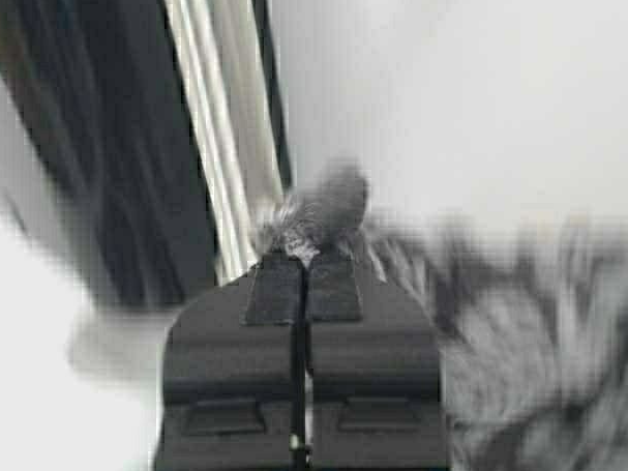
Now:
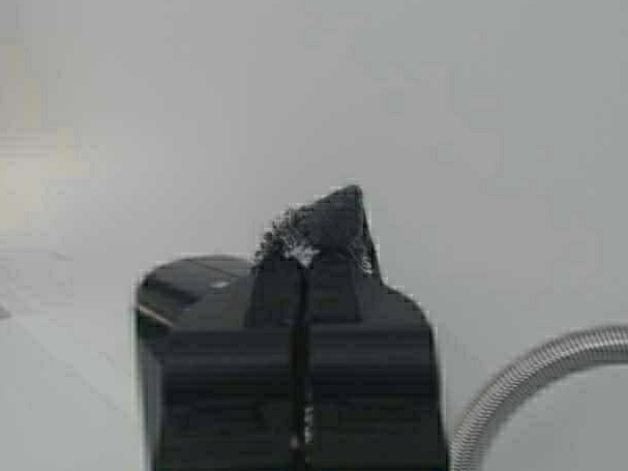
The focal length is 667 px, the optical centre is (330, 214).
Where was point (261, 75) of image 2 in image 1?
out of view
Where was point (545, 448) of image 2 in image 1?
out of view
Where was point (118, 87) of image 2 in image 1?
out of view
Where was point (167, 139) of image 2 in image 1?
out of view
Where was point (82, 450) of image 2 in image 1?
out of view
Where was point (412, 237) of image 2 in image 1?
out of view
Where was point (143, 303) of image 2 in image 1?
out of view
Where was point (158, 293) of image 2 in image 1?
out of view
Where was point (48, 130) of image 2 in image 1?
out of view
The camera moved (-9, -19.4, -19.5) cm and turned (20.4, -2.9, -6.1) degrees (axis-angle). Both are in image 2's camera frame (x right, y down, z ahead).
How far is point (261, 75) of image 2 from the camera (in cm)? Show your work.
Match in image 1: out of view, so can't triangulate
Estimated depth ~ 69.4 cm
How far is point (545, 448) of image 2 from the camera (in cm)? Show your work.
Match in image 1: out of view, so can't triangulate
Estimated depth ~ 49.2 cm
